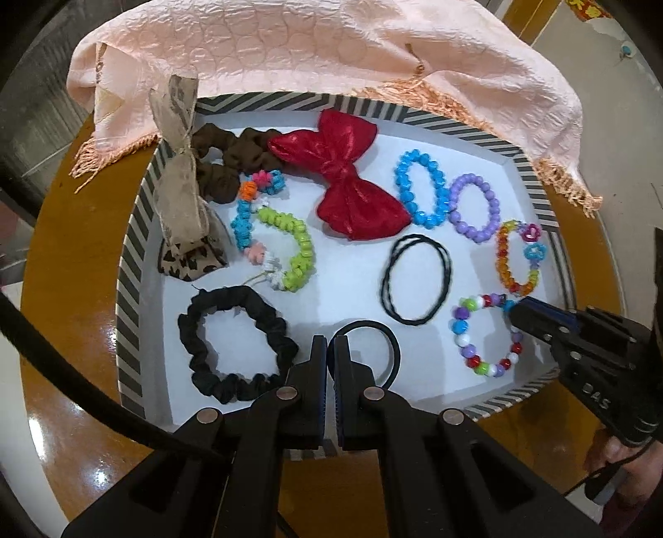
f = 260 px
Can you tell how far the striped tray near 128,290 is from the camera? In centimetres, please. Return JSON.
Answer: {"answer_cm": 10.2}
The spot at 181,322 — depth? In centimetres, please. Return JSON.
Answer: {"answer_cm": 11.9}
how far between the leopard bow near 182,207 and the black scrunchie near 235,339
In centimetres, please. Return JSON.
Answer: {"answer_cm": 7.8}
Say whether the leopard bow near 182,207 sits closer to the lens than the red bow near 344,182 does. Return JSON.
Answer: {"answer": true}
